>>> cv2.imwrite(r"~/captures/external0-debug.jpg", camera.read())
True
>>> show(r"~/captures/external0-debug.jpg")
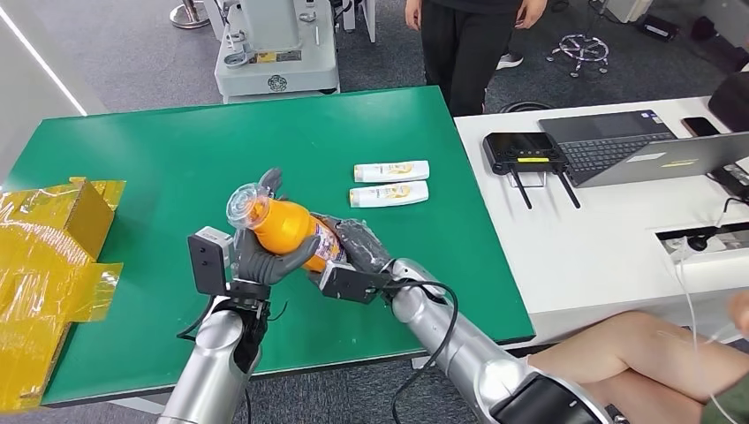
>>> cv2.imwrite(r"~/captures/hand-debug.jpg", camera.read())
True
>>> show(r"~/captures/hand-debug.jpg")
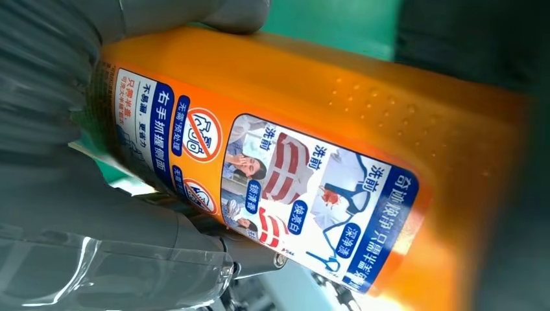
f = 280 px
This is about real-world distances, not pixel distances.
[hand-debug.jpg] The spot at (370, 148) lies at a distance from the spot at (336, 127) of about 0.4 inches.
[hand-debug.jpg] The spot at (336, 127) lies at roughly 2.9 inches from the camera.
